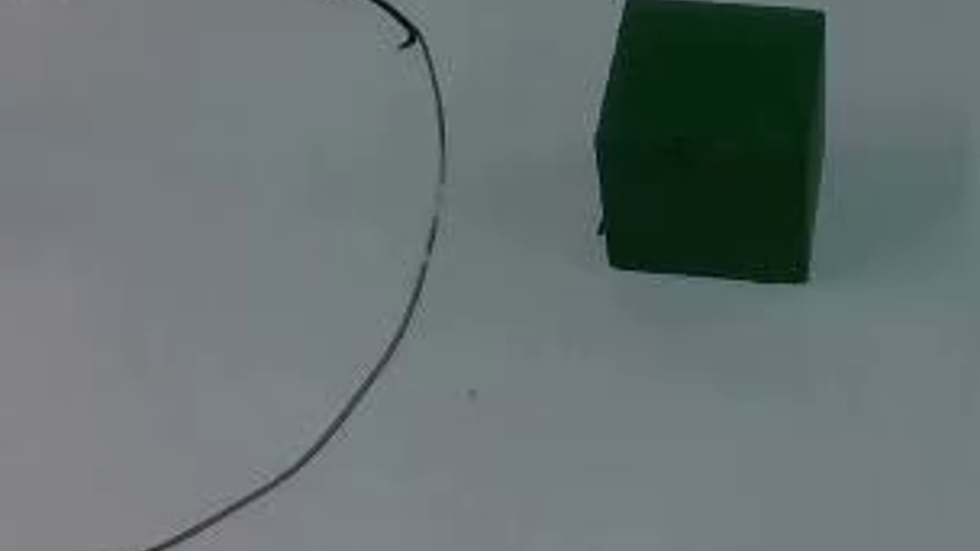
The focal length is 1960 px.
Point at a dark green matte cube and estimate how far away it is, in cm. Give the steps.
Pixel: (710, 117)
Edges: (699, 275), (721, 5)
Size in pixels = sqrt((721 - 699)^2 + (275 - 5)^2) = 271 px
True size ≈ 6.6 cm
Depth = focal length * true size / size in pixels = 1960 * 6.6 / 271 = 47.7 cm
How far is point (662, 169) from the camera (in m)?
0.455
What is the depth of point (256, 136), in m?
0.527
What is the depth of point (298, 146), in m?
0.523
